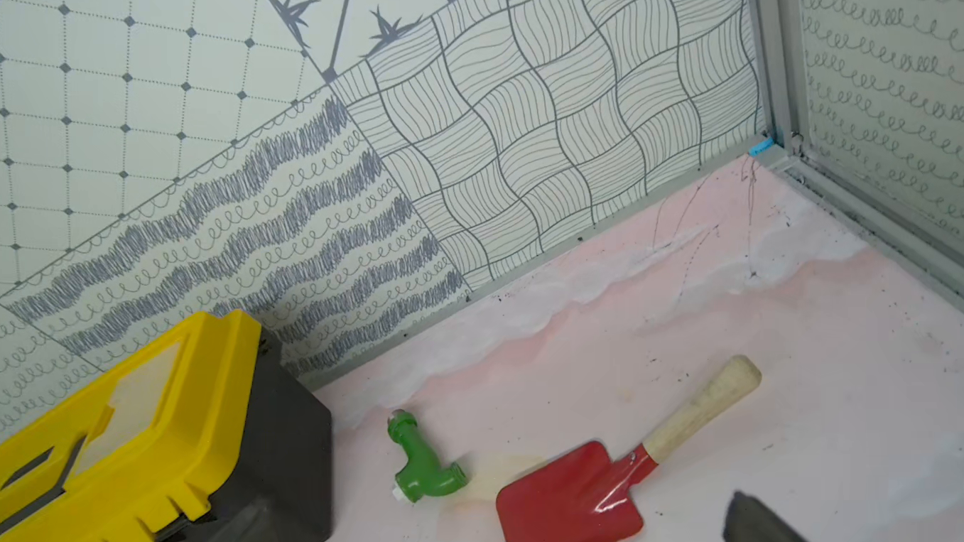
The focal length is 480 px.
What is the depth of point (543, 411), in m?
0.41
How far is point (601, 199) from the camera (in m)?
0.56
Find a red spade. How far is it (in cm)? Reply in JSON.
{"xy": [566, 511], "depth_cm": 33.7}
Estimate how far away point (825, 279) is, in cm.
37.5
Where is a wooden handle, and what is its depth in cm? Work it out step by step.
Pixel: (737, 381)
Endpoints: (652, 457), (753, 364)
Size in pixels = sqrt((753 - 652)**2 + (457 - 364)**2) = 137 px
Real size ~ 9.0 cm
Depth = focal length * real size / size in pixels = 480 * 9.0 / 137 = 31.5 cm
